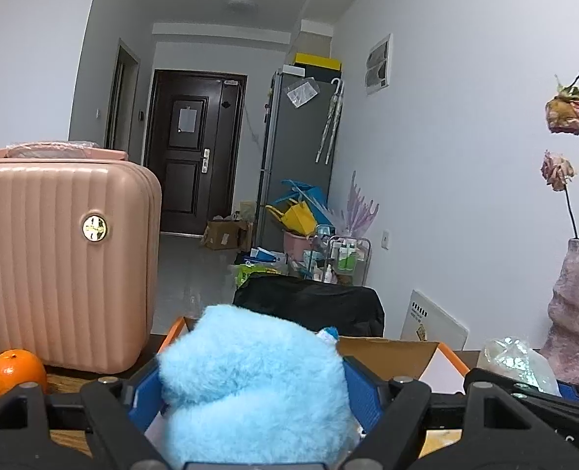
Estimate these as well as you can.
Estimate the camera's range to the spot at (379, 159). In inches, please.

About 80.3 inches

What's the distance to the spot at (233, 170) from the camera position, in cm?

About 457.8 centimetres

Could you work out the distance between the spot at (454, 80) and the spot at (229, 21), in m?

About 3.382 metres

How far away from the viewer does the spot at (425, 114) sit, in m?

About 1.531 metres

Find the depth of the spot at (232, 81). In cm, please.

About 433.4 centimetres

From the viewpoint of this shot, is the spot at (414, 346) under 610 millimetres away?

Yes

